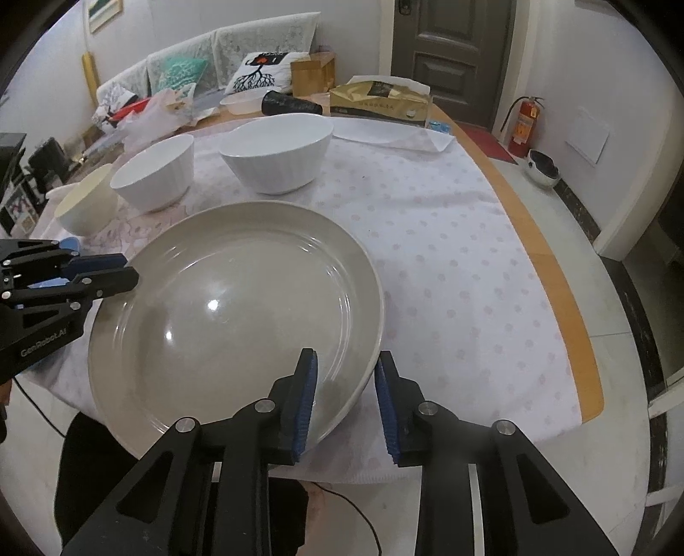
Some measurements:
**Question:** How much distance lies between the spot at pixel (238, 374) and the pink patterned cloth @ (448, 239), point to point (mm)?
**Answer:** 192 mm

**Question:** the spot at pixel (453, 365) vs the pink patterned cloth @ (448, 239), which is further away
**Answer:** the pink patterned cloth @ (448, 239)

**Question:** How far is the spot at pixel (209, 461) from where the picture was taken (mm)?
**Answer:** 61 mm

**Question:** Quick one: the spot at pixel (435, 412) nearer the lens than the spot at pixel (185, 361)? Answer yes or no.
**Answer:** yes

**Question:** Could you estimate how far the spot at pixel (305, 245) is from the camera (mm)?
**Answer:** 186 mm

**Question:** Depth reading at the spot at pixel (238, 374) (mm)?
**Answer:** 140 mm

